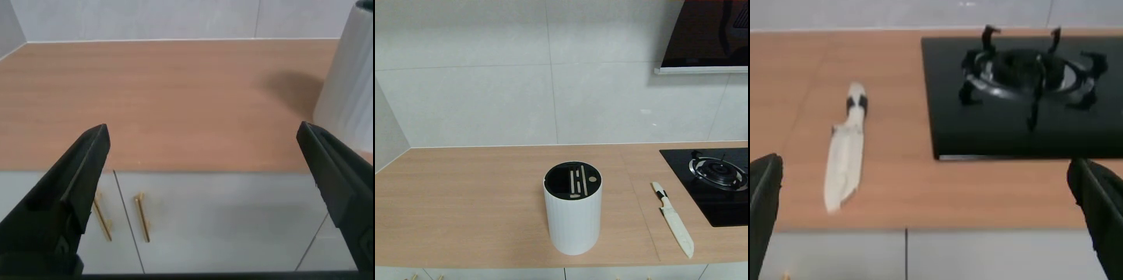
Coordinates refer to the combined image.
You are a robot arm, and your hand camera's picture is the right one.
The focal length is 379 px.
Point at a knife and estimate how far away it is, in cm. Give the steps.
Position in the image: (844, 153)
Edge pixels: (829, 146), (862, 149)
Span in pixels = √((862 − 829)² + (149 − 146)²) = 33 px
Physical span ≈ 4.6 cm
Depth = focal length × physical span ÷ span in pixels = 379 × 4.6 ÷ 33 = 52.8 cm
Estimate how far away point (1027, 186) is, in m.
0.463
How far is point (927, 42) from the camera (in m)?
0.817
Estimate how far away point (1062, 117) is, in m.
0.583
